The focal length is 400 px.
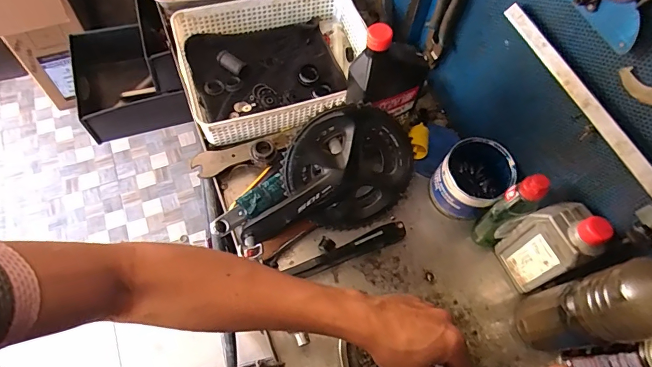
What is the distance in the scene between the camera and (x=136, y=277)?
0.352 meters

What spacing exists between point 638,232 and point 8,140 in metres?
2.024

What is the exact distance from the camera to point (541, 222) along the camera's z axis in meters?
0.507

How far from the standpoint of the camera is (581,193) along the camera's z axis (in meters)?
0.517

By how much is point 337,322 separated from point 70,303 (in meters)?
0.217

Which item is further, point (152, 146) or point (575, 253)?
point (152, 146)

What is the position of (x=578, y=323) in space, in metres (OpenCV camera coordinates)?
(0.279, 0.154, 0.447)

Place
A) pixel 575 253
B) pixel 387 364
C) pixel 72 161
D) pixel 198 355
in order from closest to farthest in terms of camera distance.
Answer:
pixel 387 364 → pixel 575 253 → pixel 198 355 → pixel 72 161

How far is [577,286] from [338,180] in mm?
314

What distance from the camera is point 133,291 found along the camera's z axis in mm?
355

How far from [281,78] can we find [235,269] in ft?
1.497

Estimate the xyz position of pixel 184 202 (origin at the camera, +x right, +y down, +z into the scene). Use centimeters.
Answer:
(-55.1, 7.6, 157.1)

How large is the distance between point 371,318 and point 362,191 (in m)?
0.259

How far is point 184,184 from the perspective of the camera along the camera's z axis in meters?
1.589

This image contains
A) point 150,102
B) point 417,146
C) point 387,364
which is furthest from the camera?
point 150,102

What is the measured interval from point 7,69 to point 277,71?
72.43 inches

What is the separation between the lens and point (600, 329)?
0.422m

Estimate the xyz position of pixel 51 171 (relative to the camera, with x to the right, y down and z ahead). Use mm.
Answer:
(-1088, -46, 1597)

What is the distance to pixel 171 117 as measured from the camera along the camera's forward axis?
1134mm

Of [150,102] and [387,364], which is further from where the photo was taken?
[150,102]

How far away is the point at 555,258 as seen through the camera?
0.506 metres

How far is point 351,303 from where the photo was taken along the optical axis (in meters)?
0.393

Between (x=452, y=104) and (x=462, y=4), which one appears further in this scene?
(x=452, y=104)
